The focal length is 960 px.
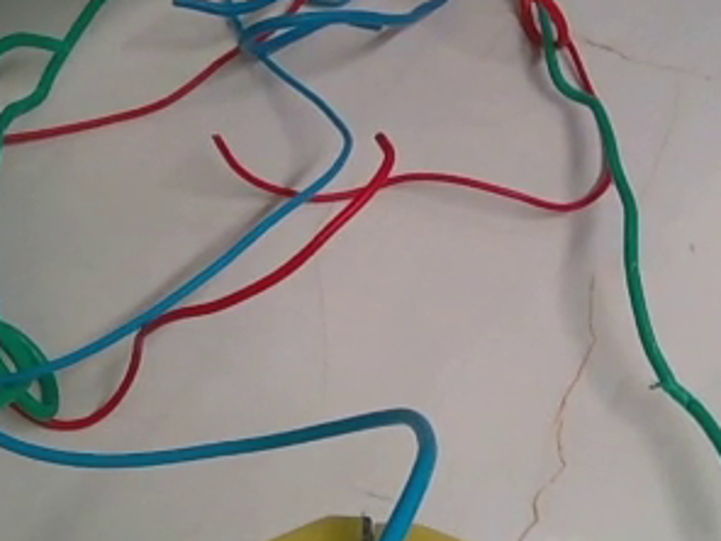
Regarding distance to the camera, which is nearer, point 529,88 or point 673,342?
point 673,342

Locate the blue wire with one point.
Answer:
(410, 486)

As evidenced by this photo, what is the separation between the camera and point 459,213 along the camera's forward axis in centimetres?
22.8

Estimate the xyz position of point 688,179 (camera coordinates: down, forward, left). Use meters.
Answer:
(-0.023, 0.244, -0.084)

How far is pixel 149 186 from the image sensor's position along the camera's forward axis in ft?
0.720

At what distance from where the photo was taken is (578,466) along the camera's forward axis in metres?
0.199

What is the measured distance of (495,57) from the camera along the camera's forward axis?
25.7 cm

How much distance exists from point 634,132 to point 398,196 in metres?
0.069

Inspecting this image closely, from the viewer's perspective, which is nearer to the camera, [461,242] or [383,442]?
[383,442]

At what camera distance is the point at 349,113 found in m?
0.240

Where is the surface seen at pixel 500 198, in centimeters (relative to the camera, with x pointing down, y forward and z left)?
(-1.8, 23.3, -3.4)

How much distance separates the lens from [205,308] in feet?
0.674

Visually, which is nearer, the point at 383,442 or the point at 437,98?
the point at 383,442

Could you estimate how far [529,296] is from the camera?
219mm

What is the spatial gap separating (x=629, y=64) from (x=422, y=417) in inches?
4.94

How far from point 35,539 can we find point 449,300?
9.8cm

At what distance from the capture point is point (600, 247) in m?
0.229
